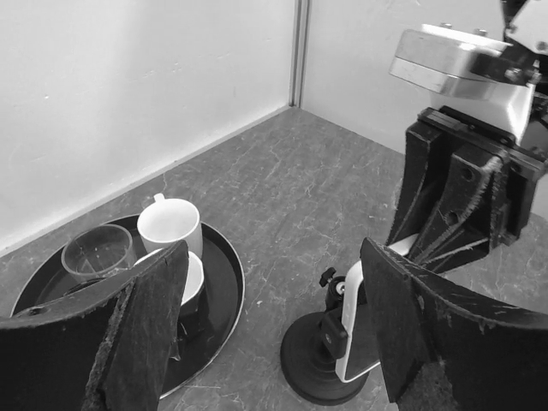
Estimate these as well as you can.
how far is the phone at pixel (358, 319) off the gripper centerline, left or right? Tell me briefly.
Probably 0.059 m to the right.
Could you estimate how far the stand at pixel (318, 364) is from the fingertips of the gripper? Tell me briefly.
Approximately 0.304 m.
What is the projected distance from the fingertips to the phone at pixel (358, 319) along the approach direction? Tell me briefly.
Roughly 0.011 m.
